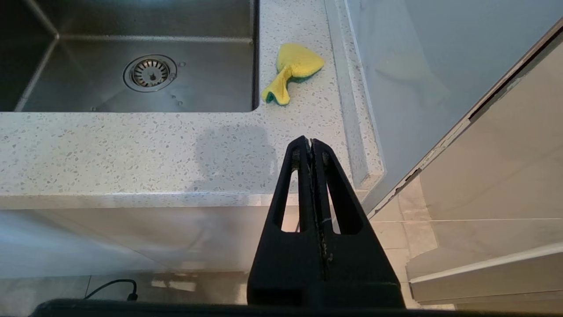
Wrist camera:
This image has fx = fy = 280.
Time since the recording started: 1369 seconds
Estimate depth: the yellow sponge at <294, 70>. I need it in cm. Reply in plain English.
Maybe 34.6 cm.
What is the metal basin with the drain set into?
The metal sink is set into a speckled white countertop.
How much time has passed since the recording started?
1369 seconds
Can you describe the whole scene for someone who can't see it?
A black gripper reaches toward a pale speckled counter with a stainless steel sink at the upper left. A crumpled yellow sponge or cloth lies on the counter beside the sink. A smooth grey panel stands on the right, and a tiled floor shows below.
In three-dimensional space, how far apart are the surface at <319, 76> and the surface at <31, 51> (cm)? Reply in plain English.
About 65.0 cm.
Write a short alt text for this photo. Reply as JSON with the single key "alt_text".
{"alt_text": "A black gripper pointing toward a speckled countertop with a sink and a yellow cloth or sponge"}
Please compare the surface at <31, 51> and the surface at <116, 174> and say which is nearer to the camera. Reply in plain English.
The surface at <116, 174>, by the look of it.
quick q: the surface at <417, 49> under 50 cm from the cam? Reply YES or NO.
YES.
